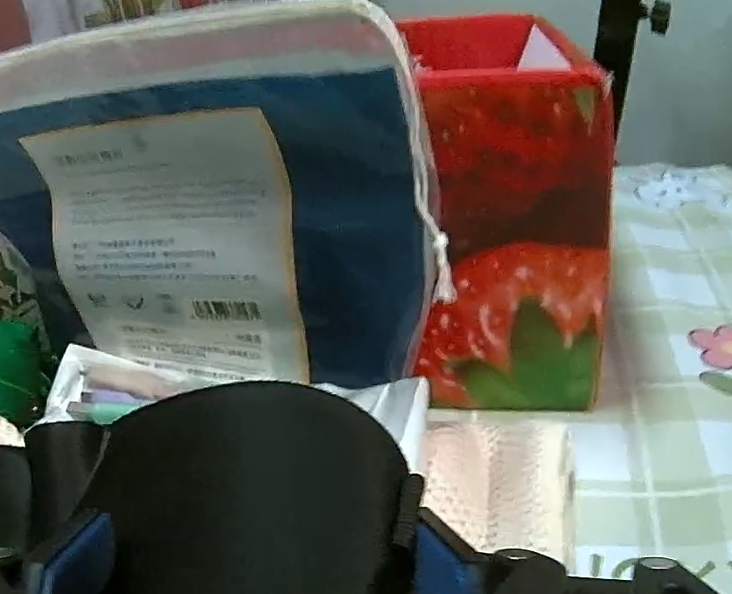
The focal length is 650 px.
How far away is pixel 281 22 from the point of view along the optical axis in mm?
144

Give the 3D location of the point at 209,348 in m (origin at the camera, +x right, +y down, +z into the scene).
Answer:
(-0.053, 0.017, 0.217)

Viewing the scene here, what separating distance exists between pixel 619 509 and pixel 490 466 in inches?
1.90

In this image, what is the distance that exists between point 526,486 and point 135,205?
14.9 centimetres

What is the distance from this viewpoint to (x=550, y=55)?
289 mm

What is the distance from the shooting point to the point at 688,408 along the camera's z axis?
23.5 centimetres

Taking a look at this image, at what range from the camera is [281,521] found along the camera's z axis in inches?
4.72

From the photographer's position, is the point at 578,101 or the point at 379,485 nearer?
the point at 379,485

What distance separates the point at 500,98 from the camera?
19.1cm

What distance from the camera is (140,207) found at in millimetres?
198

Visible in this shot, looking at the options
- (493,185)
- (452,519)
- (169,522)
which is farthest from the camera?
(493,185)

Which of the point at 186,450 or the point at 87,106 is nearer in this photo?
the point at 186,450

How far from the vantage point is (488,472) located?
0.642ft

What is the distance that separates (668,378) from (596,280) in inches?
2.86

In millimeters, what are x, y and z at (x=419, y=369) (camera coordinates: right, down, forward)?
(20, 27, 247)

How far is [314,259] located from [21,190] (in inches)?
4.35

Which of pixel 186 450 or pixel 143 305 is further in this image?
pixel 143 305

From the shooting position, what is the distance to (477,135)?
0.198 meters

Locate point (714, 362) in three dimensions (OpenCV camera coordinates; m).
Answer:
(0.156, 0.024, 0.259)

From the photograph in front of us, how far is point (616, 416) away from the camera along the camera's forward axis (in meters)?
0.238

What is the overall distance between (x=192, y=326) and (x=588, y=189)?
13.8 centimetres

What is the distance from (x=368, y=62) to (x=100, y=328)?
0.473 feet

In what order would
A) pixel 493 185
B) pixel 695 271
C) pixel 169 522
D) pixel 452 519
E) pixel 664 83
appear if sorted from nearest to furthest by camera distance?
pixel 169 522 < pixel 452 519 < pixel 493 185 < pixel 695 271 < pixel 664 83
